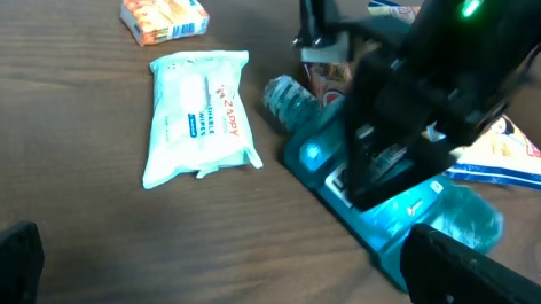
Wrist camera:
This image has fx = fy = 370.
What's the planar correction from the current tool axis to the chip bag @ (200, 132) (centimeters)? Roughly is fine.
left: 1 centimeter, then down: 6 centimeters
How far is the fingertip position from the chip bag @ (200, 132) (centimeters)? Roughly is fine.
roughly 17 centimeters
